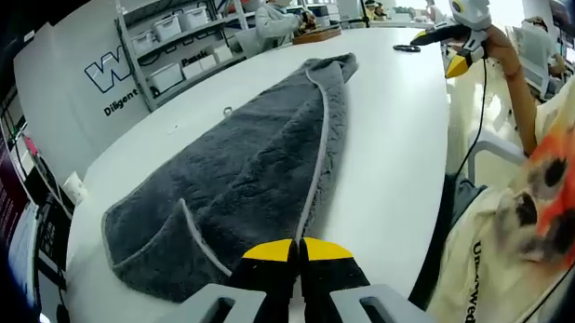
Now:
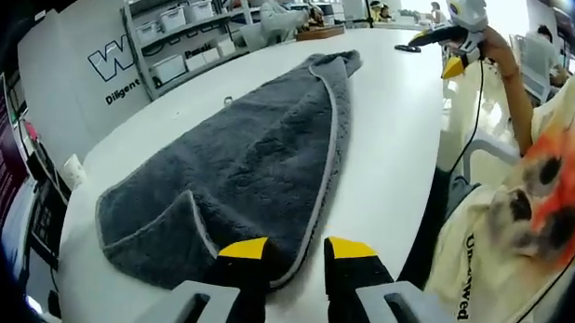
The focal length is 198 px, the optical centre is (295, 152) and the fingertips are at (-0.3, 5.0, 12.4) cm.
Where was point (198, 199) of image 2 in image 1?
[202, 213]
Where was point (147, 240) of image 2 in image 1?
[153, 255]
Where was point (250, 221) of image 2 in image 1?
[258, 234]
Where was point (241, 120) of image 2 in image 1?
[242, 131]
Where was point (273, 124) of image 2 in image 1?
[276, 134]
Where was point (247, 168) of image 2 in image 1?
[251, 177]
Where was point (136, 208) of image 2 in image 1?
[141, 224]
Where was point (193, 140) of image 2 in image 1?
[196, 153]
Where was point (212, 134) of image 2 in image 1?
[216, 147]
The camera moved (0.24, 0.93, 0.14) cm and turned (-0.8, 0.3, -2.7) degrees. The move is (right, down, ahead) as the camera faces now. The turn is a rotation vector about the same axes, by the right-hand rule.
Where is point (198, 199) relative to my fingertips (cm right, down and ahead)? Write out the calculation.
Match in image 1: (202, 213)
Lens distortion: too large to triangulate
Estimated depth ≈ 18.1 cm
Right of the camera ≈ -9.8 cm
Down from the camera ≈ 4.8 cm
Offset = (right, down, depth) − fingertips = (-9.8, 4.8, 18.1) − (-0.3, 5.0, 12.4) = (-9.5, -0.2, 5.7) cm
Would the fingertips close on that exact spot? no
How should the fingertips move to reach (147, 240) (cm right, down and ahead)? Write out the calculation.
Match in image 1: (153, 255)
Lens distortion: too large to triangulate
Estimated depth ≈ 13.9 cm
Right of the camera ≈ -14.5 cm
Down from the camera ≈ 8.6 cm
Offset = (right, down, depth) − fingertips = (-14.5, 8.6, 13.9) − (-0.3, 5.0, 12.4) = (-14.2, 3.6, 1.5) cm
Would the fingertips close on that exact spot? no
